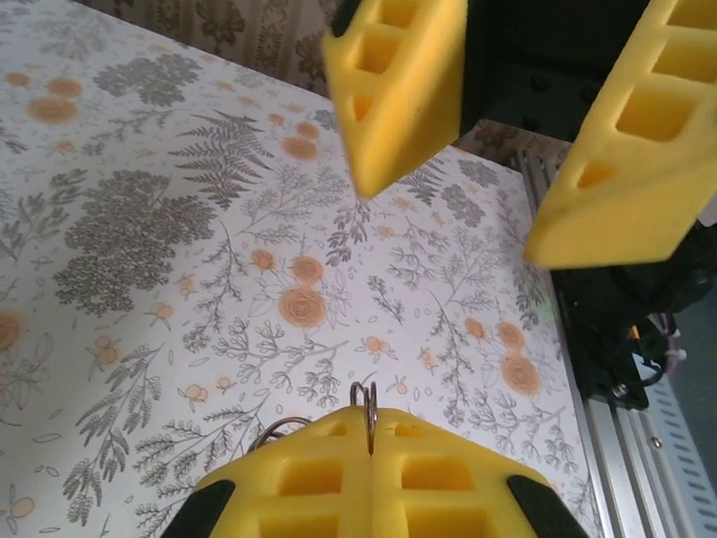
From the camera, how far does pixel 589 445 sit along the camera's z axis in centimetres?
36.3

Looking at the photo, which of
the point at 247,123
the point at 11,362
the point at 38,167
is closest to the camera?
the point at 11,362

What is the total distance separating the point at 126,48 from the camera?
0.511 m

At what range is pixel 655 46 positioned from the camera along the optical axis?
7.9cm

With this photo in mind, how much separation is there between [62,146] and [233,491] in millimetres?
431

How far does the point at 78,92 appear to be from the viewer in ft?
1.432

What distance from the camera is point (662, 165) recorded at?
0.238ft

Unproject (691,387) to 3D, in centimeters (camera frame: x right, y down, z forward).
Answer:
(34.3, 12.2, 45.0)

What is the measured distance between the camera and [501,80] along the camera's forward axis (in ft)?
0.468

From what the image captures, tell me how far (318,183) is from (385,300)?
0.517 ft

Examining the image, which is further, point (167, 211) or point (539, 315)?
point (539, 315)

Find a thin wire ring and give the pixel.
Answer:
(368, 402)

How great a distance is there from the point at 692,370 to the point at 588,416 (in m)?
0.175

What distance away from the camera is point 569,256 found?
0.273 ft

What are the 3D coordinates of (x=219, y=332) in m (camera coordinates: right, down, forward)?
(-0.105, 0.046, 0.320)

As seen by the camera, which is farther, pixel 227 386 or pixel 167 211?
pixel 167 211

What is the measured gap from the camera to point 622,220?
0.255 feet

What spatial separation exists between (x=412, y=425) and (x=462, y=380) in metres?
0.299
